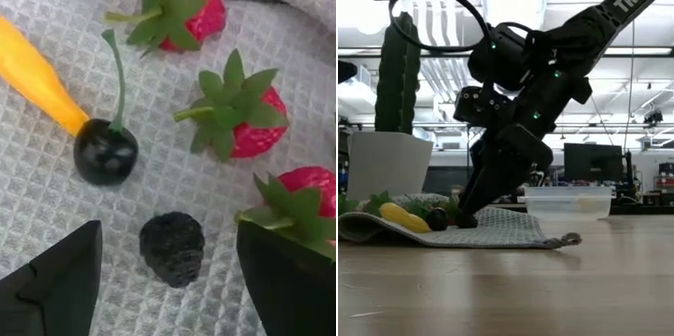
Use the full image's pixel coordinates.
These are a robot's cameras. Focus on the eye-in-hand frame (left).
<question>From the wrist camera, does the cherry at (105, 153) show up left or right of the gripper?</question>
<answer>Left</answer>
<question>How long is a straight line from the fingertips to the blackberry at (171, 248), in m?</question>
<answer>0.005 m</answer>
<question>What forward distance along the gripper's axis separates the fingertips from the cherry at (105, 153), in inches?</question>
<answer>0.7 in</answer>
